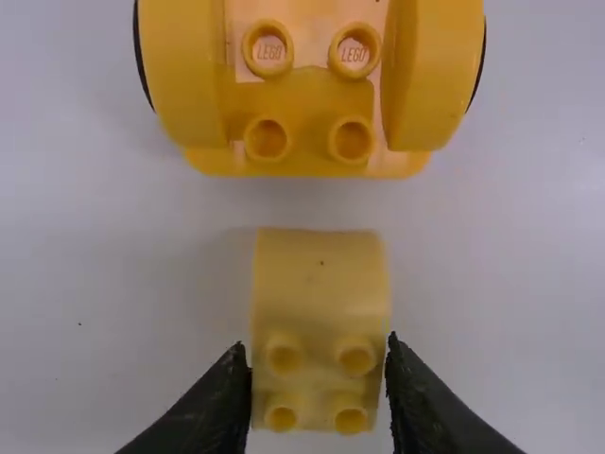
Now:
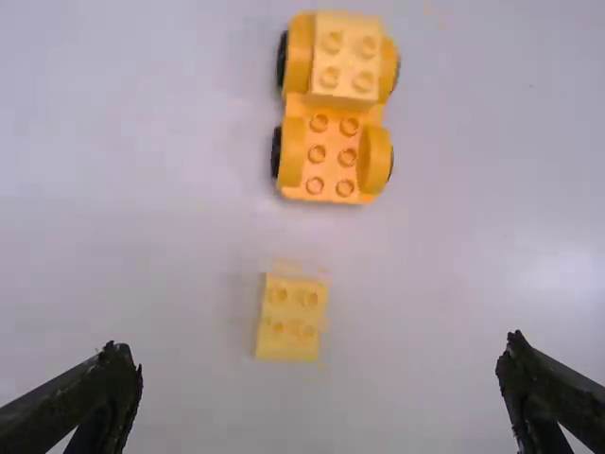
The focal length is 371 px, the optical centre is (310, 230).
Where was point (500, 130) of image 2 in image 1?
out of view
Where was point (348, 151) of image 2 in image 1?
[352, 39]
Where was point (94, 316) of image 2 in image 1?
out of view
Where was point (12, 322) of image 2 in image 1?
out of view
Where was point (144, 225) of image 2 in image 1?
out of view
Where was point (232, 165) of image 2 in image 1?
[99, 98]
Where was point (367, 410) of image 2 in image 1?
out of view
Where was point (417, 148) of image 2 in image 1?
[538, 17]
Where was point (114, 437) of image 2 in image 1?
on the gripper
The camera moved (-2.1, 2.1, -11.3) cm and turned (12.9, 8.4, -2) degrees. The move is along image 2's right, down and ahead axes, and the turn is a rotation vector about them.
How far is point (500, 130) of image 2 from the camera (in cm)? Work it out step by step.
Same point in image 1: out of view, so can't triangulate
Estimated depth ≈ 22.5 cm
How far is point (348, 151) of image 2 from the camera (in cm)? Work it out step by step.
Same point in image 1: (352, 39)
Lens distortion: small
Corrected for the turn = (352, 39) rotated by (-12.9, -8.4, 2) degrees = (301, 137)
Shift in x = 301 − 348 = -47 px
Pixels from centre = 301 − 310 = -9 px
Depth = (focal length × move right − pixels from centre × move ahead) / shift = (371 × (-2.1) − (-9) × (-11.3)) / (-47) = (-779.1 − 101.7) / (-47) = -880.8 / (-47) = 18.7 cm
